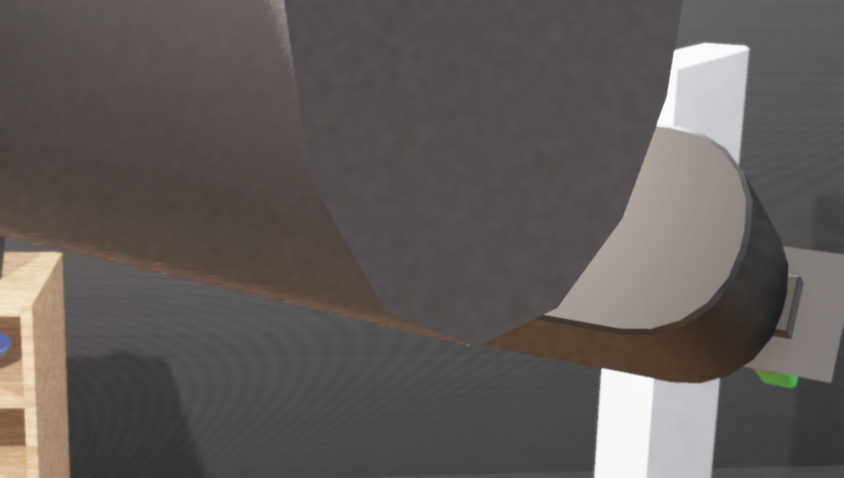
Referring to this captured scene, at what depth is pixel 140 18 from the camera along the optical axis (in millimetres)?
140

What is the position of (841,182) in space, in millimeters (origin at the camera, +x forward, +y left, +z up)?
(3081, -1003, 134)

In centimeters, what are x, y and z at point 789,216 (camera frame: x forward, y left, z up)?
(308.4, -88.0, 5.4)

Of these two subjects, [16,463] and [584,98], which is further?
[16,463]

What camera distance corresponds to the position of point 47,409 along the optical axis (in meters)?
2.03

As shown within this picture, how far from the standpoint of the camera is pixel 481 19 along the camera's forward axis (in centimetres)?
15.9

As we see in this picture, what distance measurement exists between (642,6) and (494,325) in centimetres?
5.8

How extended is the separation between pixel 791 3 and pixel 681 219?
112.54 inches

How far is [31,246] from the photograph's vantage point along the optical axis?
286.7 cm

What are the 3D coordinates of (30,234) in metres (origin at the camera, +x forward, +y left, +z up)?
(0.196, 0.059, 0.001)

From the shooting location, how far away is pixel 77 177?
0.536 ft

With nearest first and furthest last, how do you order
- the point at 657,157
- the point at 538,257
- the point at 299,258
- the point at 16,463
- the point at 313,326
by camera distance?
the point at 299,258
the point at 538,257
the point at 657,157
the point at 16,463
the point at 313,326

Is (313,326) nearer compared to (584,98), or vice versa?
(584,98)

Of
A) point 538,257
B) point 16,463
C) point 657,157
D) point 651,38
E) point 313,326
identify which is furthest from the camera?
point 313,326

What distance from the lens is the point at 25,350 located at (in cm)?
190.0

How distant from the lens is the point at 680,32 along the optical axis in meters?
2.94

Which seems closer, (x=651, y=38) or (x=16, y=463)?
(x=651, y=38)

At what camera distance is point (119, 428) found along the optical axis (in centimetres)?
299.1

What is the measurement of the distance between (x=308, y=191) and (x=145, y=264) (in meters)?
0.06

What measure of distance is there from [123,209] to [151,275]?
2813 mm

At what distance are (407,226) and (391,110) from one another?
0.58 inches

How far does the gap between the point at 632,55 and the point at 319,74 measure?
76 millimetres

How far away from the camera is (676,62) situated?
1723 millimetres
